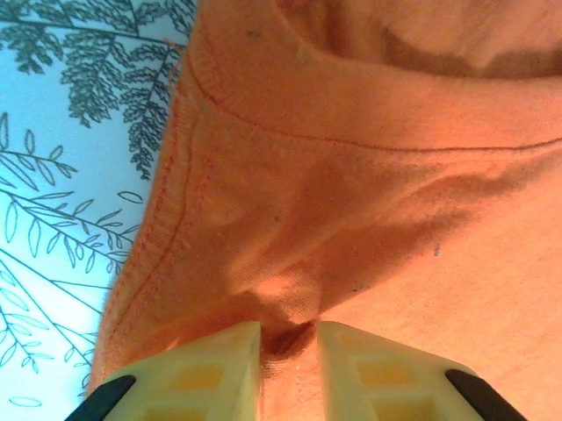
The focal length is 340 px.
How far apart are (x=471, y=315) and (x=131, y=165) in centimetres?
12.7

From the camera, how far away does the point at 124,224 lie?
0.251 ft

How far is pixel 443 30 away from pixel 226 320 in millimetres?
88

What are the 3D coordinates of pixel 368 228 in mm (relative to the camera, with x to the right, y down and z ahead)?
(22, 5, 91)

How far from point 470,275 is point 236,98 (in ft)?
0.319

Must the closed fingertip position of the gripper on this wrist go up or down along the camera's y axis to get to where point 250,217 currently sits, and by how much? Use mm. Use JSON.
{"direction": "up", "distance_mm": 33}

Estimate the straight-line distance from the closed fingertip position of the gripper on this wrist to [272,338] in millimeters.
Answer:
11

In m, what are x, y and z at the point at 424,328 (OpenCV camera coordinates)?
(0.050, 0.042, 0.121)

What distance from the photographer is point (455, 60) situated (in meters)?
0.076

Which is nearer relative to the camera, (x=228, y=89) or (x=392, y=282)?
(x=228, y=89)

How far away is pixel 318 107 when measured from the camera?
74 mm

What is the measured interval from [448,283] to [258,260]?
6.7cm

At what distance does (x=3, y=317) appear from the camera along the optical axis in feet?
0.263

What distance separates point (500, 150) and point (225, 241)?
7.4cm

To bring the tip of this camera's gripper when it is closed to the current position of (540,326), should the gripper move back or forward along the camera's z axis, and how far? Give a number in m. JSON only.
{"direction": "forward", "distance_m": 0.055}

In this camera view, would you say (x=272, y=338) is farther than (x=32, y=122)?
Yes

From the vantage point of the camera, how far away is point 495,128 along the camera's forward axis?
0.276ft

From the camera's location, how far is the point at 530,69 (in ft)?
0.273

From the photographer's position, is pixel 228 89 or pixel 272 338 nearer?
pixel 228 89

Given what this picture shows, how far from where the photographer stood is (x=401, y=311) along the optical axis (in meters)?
0.111

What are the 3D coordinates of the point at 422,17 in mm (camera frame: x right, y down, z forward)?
(29, -40, 71)

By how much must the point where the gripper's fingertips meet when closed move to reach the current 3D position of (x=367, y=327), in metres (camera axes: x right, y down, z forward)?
(0.025, 0.004, 0.017)

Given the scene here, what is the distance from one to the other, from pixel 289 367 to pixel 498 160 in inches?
3.33

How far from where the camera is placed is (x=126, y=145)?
0.224 ft

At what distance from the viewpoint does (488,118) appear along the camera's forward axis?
0.269 feet
